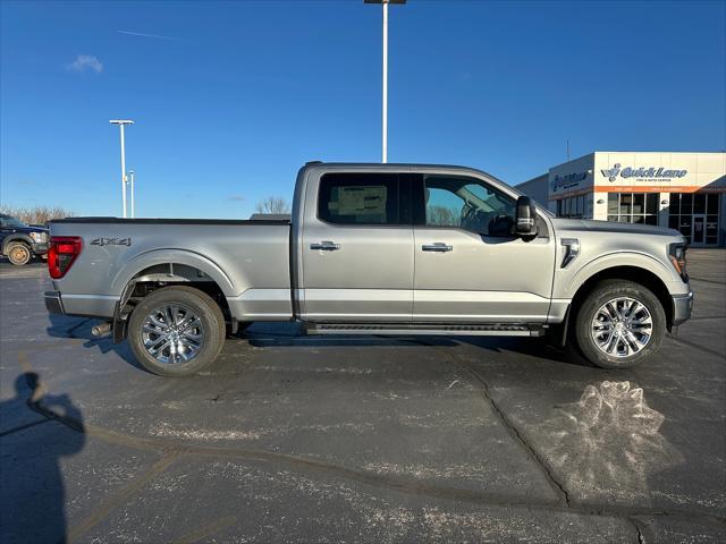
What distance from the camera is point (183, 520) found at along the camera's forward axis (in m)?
2.57

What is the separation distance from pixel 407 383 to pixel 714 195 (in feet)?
133

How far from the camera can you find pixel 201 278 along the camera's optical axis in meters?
5.01

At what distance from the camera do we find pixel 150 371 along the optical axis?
4973 millimetres

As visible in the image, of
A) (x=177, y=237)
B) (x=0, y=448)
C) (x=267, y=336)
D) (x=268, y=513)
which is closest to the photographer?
(x=268, y=513)

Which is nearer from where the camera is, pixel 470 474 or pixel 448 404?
pixel 470 474

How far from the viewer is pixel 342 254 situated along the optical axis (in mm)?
4867

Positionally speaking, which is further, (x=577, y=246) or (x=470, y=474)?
(x=577, y=246)

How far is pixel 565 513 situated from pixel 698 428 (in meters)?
1.81

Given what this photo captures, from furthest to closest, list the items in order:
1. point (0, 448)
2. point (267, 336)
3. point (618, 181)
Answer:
point (618, 181)
point (267, 336)
point (0, 448)

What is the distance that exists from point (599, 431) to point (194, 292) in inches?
153

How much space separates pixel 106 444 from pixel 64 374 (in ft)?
6.74

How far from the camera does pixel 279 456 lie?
328cm

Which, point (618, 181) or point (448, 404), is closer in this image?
point (448, 404)

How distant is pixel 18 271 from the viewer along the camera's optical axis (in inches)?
689

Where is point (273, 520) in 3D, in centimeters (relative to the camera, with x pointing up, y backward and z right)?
(-131, -257, -47)

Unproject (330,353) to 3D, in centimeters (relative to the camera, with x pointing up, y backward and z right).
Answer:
(-98, -587, -39)

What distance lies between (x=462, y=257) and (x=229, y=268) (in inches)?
91.7

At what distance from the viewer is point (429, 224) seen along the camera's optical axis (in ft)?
16.4

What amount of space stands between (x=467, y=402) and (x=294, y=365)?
2044 mm

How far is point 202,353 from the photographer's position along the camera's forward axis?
16.2 feet

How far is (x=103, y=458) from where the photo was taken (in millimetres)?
3250

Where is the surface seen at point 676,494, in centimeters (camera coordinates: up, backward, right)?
(-129, -280, 181)
